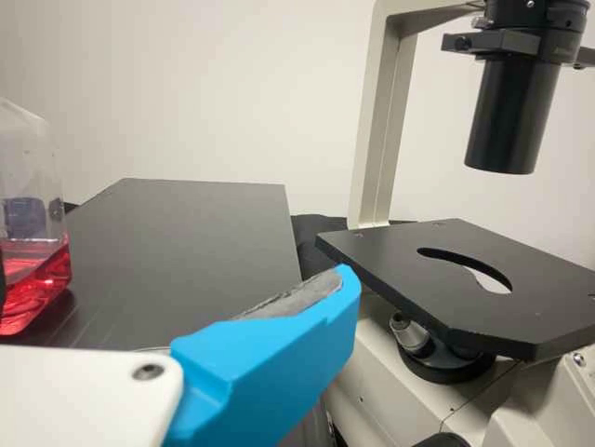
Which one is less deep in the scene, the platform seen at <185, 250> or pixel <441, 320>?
That would be pixel <441, 320>.

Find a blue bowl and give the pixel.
I can't tell, because I don't see any blue bowl.

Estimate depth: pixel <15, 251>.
Looks like 236 millimeters.

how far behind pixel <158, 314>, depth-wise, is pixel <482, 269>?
Roughly 60 millimeters.

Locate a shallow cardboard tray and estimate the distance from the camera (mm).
I can't tell, because I don't see any shallow cardboard tray.

